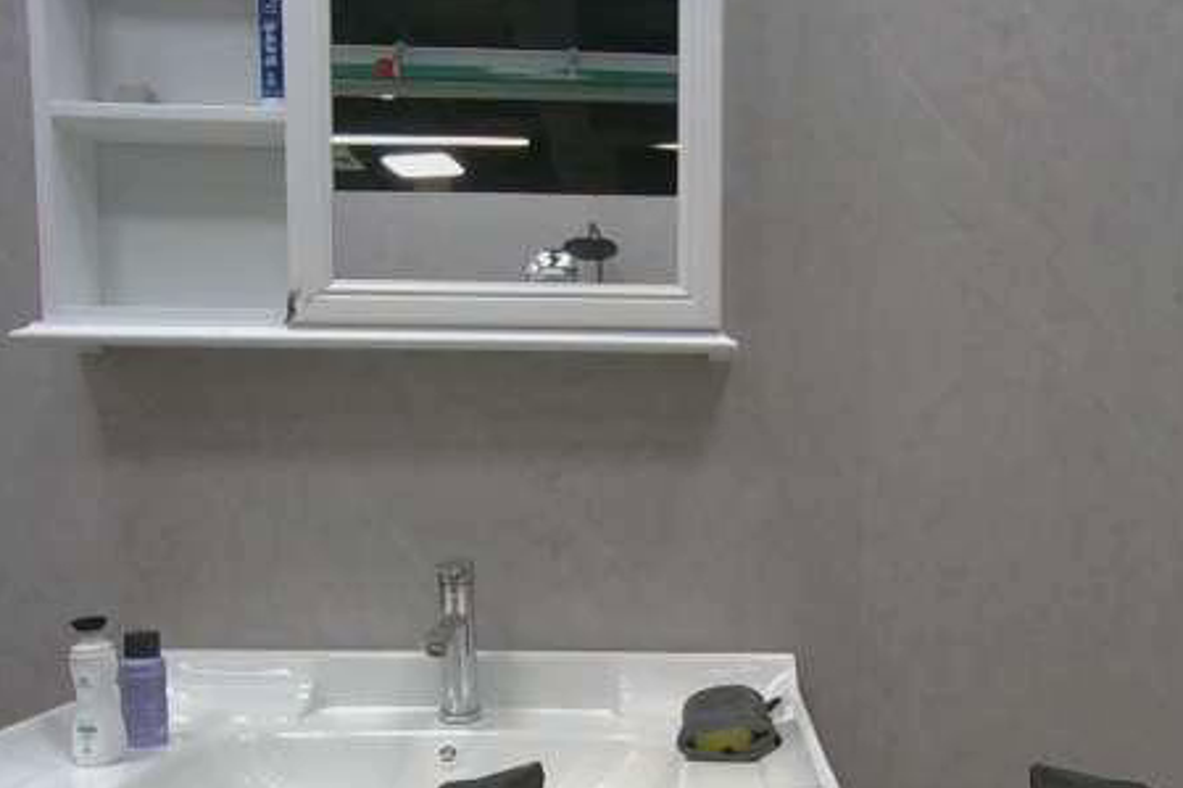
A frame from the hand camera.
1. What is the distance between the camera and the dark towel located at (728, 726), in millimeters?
1067 mm.
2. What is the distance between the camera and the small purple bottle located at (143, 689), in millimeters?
1060 mm.
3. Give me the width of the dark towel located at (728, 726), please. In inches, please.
3.9 in.
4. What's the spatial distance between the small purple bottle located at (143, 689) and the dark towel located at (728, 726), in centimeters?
61.1 cm.
